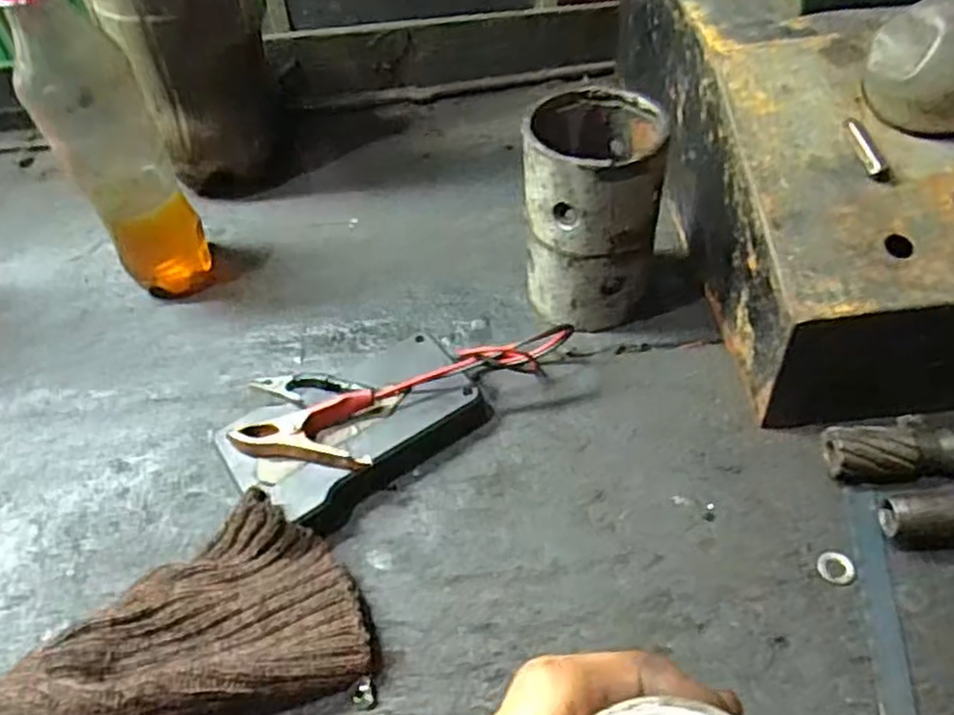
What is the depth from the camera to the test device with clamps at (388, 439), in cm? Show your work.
Edge pixels: (292, 520), (566, 325)
True span across the line of sight ≈ 16.4 cm
Span in pixels = √((566 - 292)² + (520 - 325)²) = 336 px
Focal length ≈ 740 px
Distance from the camera = focal length · true span / span in pixels = 740 · 16.4 / 336 = 36.1 cm
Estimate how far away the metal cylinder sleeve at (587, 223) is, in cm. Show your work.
Edge pixels: (595, 85), (595, 332)
True span across the line of sight ≈ 12.8 cm
Span in pixels = 332 - 85 = 247 px
Distance from the camera = focal length · true span / span in pixels = 740 · 12.8 / 247 = 38.3 cm
